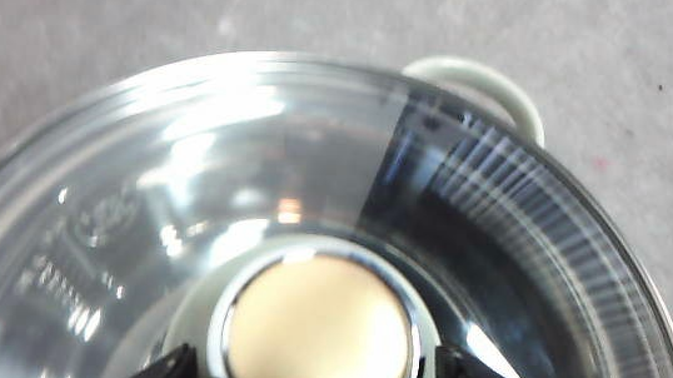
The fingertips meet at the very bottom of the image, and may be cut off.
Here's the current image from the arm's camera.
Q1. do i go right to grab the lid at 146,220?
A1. no

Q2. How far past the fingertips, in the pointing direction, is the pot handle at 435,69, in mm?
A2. 144 mm

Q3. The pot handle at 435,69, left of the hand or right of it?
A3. right

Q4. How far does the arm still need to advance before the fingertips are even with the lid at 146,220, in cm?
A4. 9.9 cm

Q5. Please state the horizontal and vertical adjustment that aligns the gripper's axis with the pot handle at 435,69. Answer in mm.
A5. right: 52 mm, up: 57 mm

